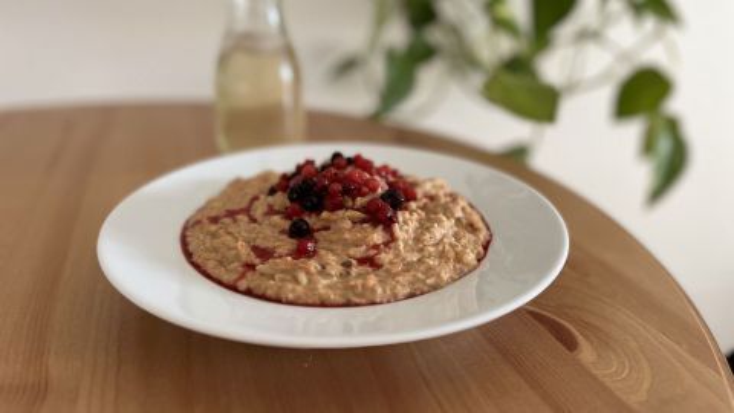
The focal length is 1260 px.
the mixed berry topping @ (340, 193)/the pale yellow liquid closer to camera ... the mixed berry topping
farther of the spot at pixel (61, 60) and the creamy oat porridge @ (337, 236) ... the spot at pixel (61, 60)
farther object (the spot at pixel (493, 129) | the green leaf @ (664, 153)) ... the spot at pixel (493, 129)
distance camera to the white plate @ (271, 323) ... 63.3 centimetres
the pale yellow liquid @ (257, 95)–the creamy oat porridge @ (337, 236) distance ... 26.7 centimetres
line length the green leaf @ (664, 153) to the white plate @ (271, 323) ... 64.0 centimetres
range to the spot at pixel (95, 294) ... 72.3 centimetres
